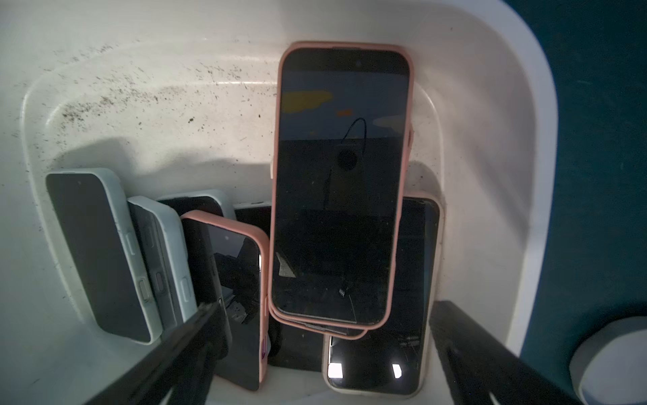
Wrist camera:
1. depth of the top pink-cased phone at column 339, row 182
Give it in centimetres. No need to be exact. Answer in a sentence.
As far as I can tell, the top pink-cased phone at column 339, row 182 is 14 centimetres from the camera.
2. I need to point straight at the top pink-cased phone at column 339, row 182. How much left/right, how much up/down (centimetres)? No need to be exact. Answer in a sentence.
Relative to where the gripper currently aims, the top pink-cased phone at column 339, row 182 lies 0 centimetres right and 3 centimetres up.
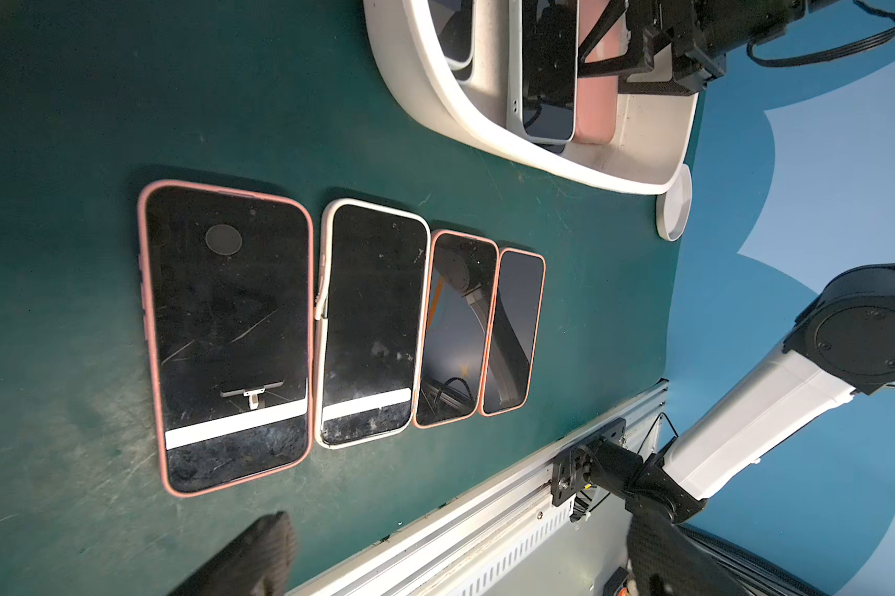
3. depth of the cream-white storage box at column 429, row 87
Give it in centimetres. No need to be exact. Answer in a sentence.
As far as I can tell, the cream-white storage box at column 429, row 87 is 17 centimetres from the camera.
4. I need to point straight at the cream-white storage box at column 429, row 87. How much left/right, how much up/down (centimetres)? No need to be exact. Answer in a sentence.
Relative to where the gripper currently aims, the cream-white storage box at column 429, row 87 lies 2 centimetres left and 10 centimetres up.
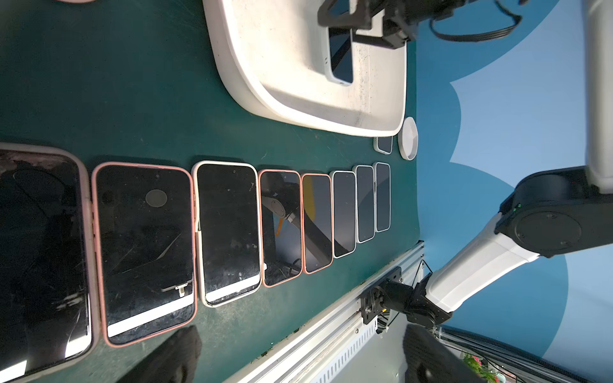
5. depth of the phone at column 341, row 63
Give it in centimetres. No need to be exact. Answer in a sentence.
As far as I can tell, the phone at column 341, row 63 is 31 centimetres from the camera.
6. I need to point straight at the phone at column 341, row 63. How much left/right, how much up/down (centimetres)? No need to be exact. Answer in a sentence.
Relative to where the gripper currently aims, the phone at column 341, row 63 lies 6 centimetres right and 12 centimetres up.
